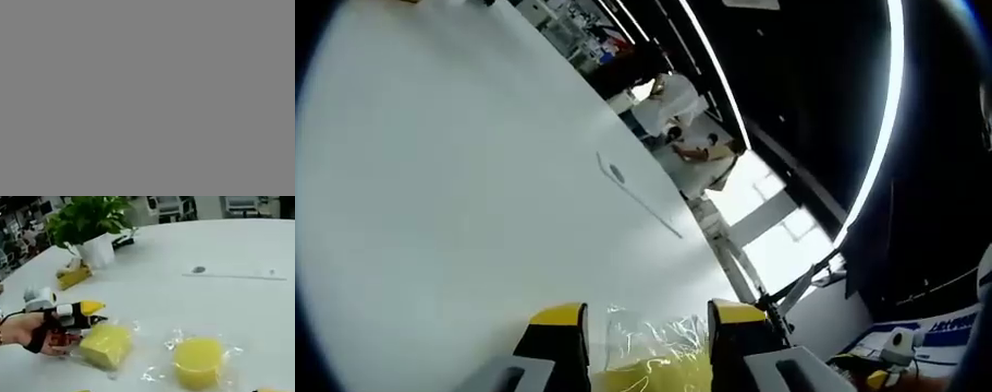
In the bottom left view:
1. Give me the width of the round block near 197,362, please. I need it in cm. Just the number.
6.9
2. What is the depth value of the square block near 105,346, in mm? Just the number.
360
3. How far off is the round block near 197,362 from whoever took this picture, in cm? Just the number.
29.2
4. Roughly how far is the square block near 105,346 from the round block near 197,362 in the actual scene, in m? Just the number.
0.173
